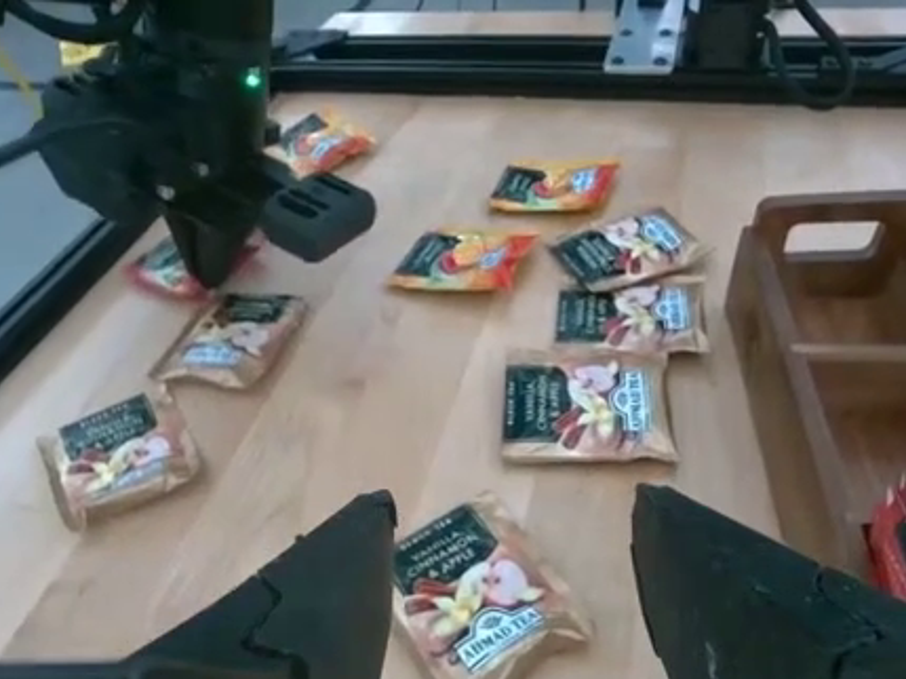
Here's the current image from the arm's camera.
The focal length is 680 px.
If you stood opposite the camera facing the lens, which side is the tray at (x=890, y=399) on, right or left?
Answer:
Left
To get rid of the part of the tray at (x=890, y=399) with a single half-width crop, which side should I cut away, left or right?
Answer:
Right
